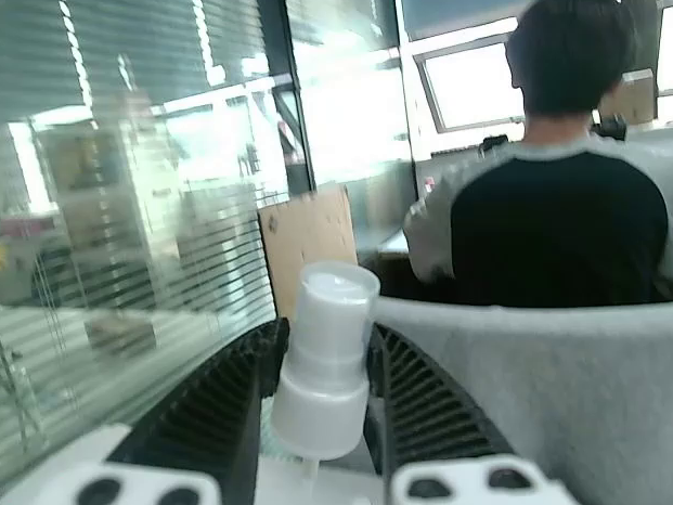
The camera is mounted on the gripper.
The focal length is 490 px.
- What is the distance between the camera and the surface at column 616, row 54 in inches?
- 25.5 inches.
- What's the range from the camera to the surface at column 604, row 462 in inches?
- 20.2 inches.
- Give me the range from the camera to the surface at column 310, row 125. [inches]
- 54.2 inches.
